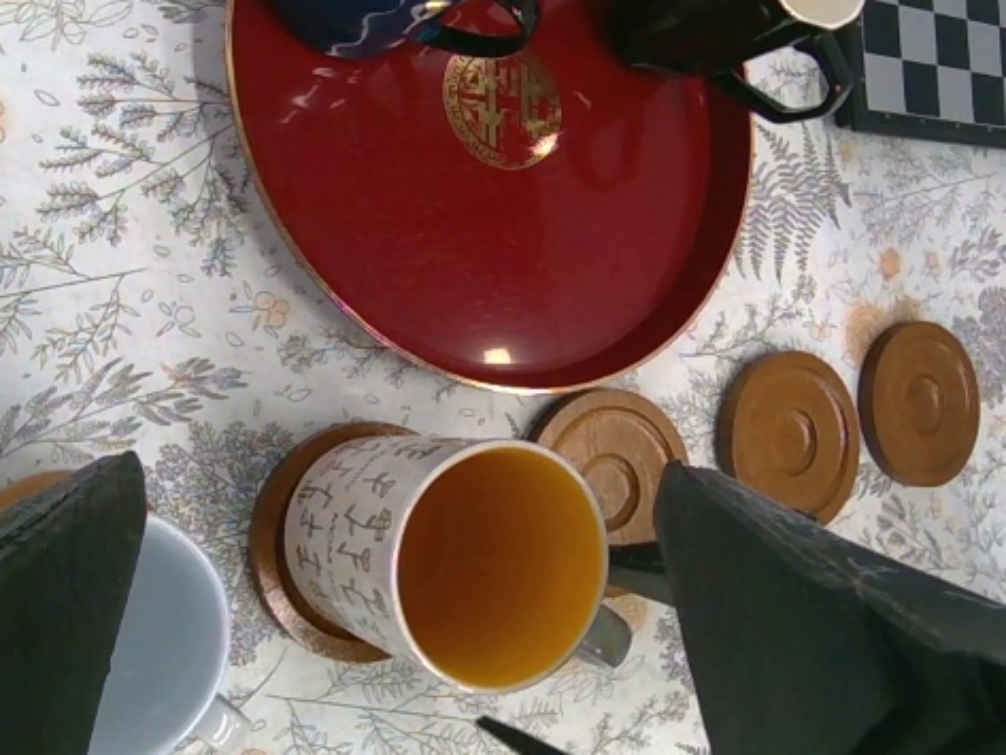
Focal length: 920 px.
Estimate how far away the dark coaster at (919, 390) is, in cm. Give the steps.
Actual size ≈ 10.7 cm
Edges: (919, 322), (919, 485)
Size in the image = 485 - 322 = 163 px
Depth = focal length × actual size / size in the image = 920 × 10.7 / 163 = 60.4 cm
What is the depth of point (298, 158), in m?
0.418
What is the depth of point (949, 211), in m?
0.633
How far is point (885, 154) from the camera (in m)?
0.607
